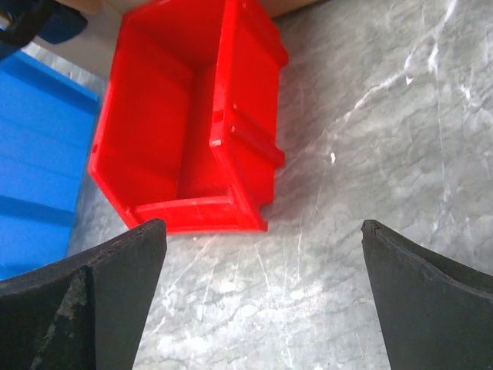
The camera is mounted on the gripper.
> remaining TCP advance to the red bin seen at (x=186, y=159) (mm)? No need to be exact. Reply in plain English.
The axial distance from the jaws to the red bin seen at (x=186, y=159) is 129mm.
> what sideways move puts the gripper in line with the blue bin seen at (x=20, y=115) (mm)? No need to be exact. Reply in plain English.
The TCP must translate sideways to align with the blue bin seen at (x=20, y=115), by 245mm left.
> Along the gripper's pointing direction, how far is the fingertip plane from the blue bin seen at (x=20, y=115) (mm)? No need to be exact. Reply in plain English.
For the fingertips to be even with the blue bin seen at (x=20, y=115), the arm must advance 178mm.
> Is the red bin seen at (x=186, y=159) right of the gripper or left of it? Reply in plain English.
With respect to the fingers, the red bin seen at (x=186, y=159) is located on the left.
